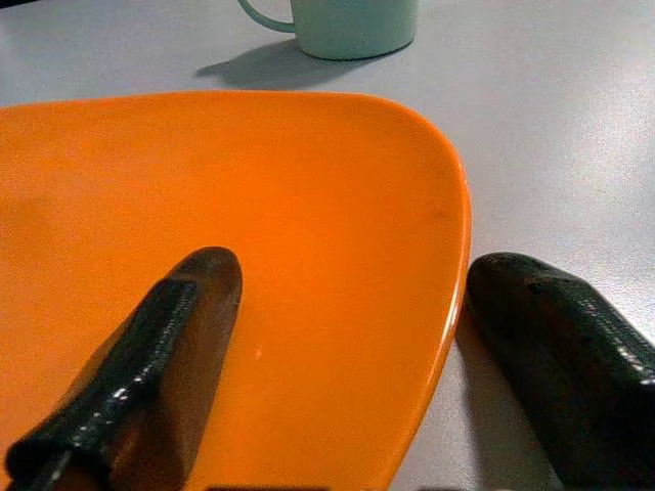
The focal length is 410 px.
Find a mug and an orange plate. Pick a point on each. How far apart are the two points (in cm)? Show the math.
Mug: pixel (335, 30), depth ≈ 23.7 cm
Orange plate: pixel (349, 367), depth ≈ 8.7 cm
Difference across the image ≈ 14.8 cm
Depth difference = 23.7 - 8.7 = 15.0 cm
Distance = √(difference across the image² + depth difference²) = √(14.8² + 15.0²) = 21.1 cm
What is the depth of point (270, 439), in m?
0.079
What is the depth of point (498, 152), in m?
0.155
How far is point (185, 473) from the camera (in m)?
0.070
